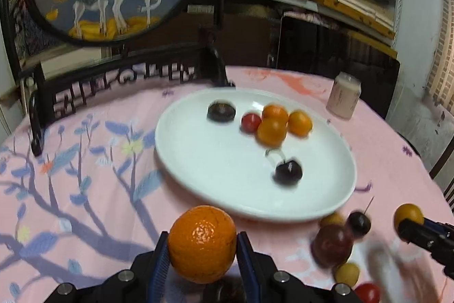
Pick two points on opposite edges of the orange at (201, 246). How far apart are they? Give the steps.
Real size ≈ 4.6 cm
Edges: (200, 284), (203, 205)
Apparent size = √((203 - 200)² + (284 - 205)²) = 79 px
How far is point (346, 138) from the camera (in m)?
0.310
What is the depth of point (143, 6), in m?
0.254
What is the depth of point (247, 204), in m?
0.201
